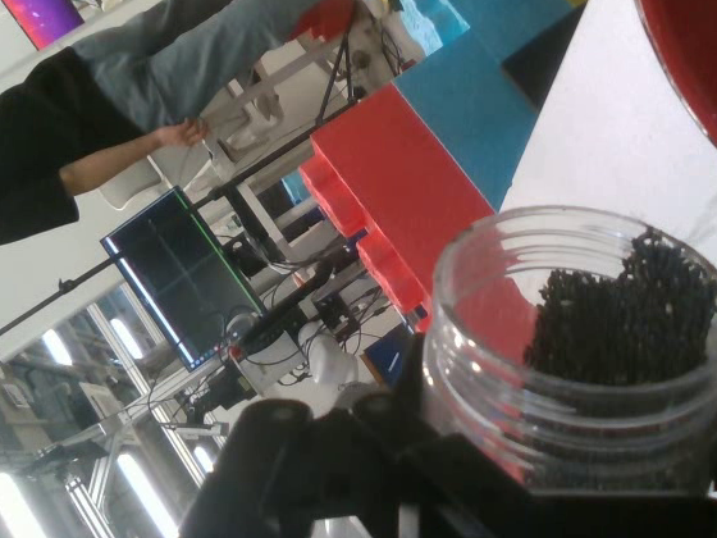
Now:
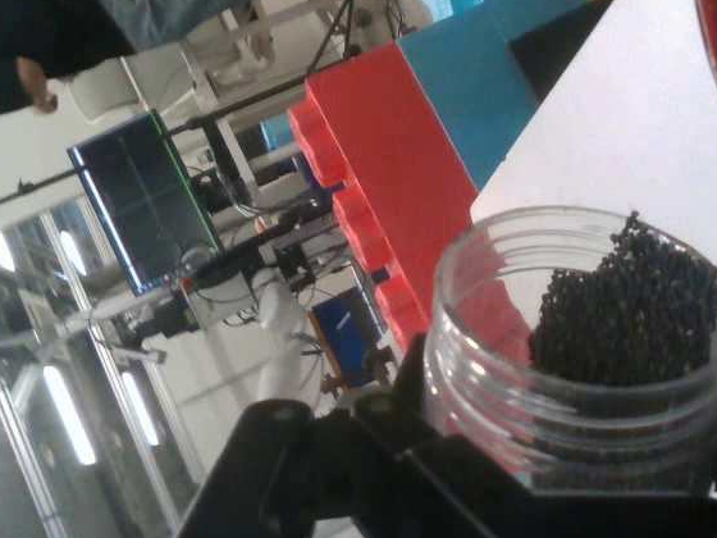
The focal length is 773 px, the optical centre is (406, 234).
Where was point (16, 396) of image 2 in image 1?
[92, 491]
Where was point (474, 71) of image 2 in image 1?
[473, 96]
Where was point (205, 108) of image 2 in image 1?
[224, 176]
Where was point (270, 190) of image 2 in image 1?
[301, 243]
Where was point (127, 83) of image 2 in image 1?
[148, 166]
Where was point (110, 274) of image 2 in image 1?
[163, 353]
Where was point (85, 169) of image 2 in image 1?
[120, 257]
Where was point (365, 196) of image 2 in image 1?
[388, 239]
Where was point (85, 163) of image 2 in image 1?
[119, 250]
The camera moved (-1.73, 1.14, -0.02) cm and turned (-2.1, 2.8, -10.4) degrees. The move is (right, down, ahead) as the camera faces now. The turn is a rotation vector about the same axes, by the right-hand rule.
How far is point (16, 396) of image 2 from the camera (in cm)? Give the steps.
Same point in image 1: (92, 491)
Lens distortion: small
Corrected for the turn = (92, 491) rotated by (2.1, -2.8, 10.4) degrees = (11, 401)
Parallax in x = 11 - 16 = -5 px, too small to triangulate
Estimated depth ≈ 240.9 cm
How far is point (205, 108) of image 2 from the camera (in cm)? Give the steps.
Same point in image 1: (224, 176)
Lens distortion: small
Corrected for the turn = (224, 176) rotated by (2.1, -2.8, 10.4) degrees = (199, 111)
Parallax in x = 199 - 205 = -6 px, too small to triangulate
Estimated depth ≈ 222.1 cm
